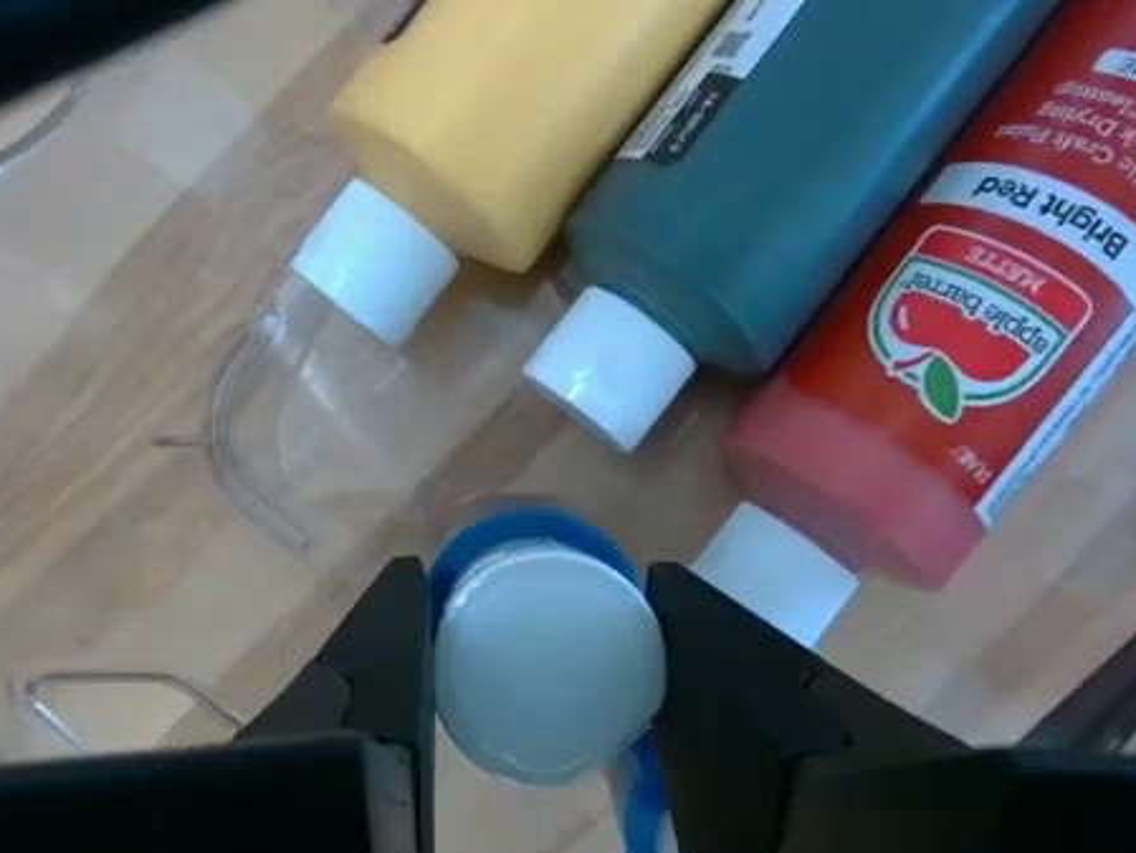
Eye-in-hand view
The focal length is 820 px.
### In a horizontally flipped copy of this photo, which side would the red bottle @ (982, 320) be on compared with the small blue white-capped bottle @ (537, 664), left or right?
left

### Counting items across the picture from one side, which side, right or left, should you count from for the red bottle @ (982, 320) to be counted before the small blue white-capped bottle @ (537, 664)?
right

### With one ping from a sonar on the camera, would it pick up the echo off the small blue white-capped bottle @ (537, 664) after the one off the red bottle @ (982, 320)?
no

### Suppose the picture is drawn on a screen starting at its bottom row. Which shows up first, the red bottle @ (982, 320) or the small blue white-capped bottle @ (537, 664)?
the small blue white-capped bottle

